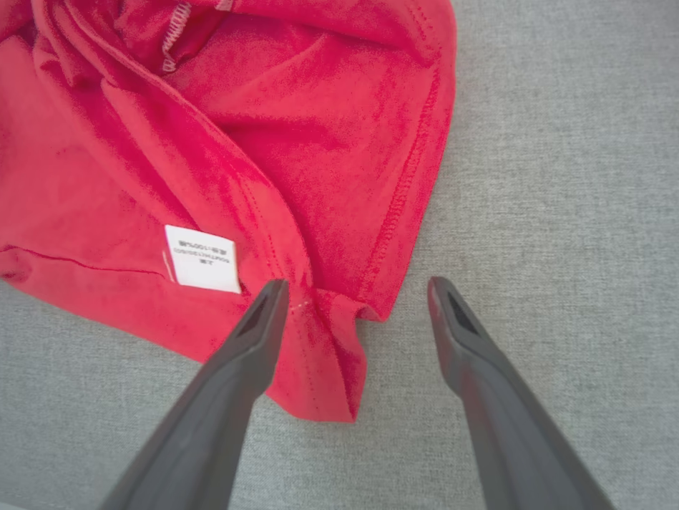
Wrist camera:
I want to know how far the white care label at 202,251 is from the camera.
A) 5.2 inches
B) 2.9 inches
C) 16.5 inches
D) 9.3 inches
A
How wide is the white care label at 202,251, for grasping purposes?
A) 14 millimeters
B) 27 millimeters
B
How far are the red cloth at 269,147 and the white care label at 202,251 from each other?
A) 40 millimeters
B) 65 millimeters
B
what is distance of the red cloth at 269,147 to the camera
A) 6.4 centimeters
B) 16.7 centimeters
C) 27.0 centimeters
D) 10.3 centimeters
B
